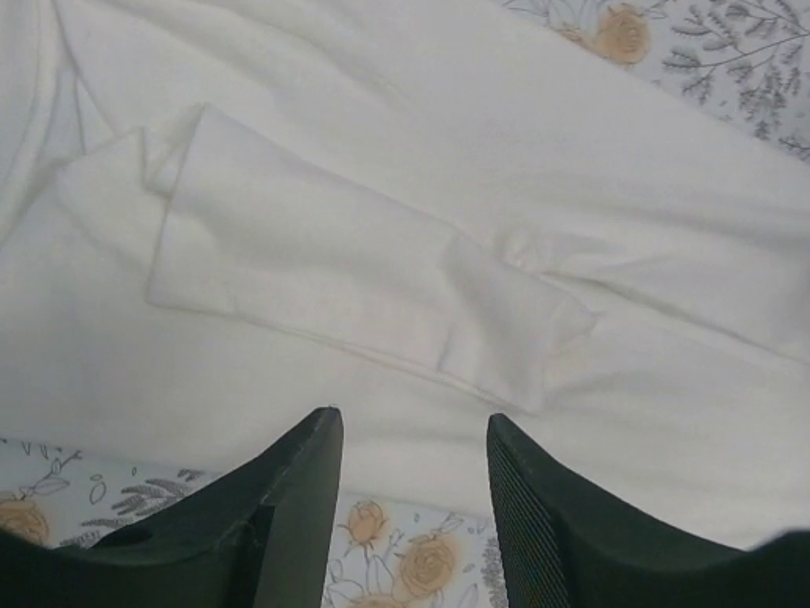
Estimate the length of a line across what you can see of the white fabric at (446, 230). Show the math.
Real size ≈ 22.9 cm
Edges: (406, 496), (482, 2)
Size in the image = √((482 - 406)² + (496 - 2)²) = 500 px
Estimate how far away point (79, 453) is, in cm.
24.0
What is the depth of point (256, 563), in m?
0.074
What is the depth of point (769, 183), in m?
0.352
